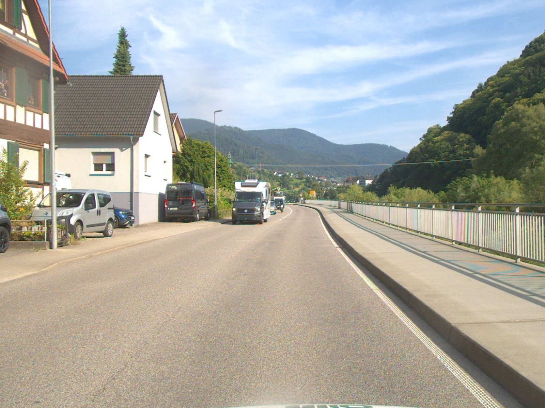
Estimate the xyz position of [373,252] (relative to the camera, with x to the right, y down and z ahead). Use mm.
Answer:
(2770, 1265, 14900)

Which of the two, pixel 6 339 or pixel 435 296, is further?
pixel 435 296

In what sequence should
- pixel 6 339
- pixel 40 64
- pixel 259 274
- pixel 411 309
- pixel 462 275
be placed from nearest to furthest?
pixel 6 339 < pixel 411 309 < pixel 462 275 < pixel 259 274 < pixel 40 64

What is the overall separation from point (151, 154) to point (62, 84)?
13248 millimetres

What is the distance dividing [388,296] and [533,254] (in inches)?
149

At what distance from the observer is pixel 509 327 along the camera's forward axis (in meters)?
5.92

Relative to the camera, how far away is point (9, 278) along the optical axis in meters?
11.0

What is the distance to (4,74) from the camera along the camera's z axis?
1880cm

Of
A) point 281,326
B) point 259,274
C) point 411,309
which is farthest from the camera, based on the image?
point 259,274

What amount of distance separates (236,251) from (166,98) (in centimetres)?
2313

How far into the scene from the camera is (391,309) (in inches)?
313

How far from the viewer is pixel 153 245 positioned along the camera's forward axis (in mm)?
18911

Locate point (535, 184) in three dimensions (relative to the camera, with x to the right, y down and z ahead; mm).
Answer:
(32935, -2300, 67266)

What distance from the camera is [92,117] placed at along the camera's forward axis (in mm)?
33219

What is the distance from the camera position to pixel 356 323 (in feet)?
23.1

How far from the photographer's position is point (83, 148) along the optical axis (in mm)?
32431

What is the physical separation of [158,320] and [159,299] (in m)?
1.67

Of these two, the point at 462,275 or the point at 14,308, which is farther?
the point at 462,275

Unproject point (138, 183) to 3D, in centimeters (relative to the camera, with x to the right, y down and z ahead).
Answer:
(-773, -114, 3230)

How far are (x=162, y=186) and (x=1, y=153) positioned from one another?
19.8 m

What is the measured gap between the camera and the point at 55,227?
15636mm

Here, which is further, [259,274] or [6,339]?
[259,274]

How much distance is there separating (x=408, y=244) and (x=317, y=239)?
632 centimetres
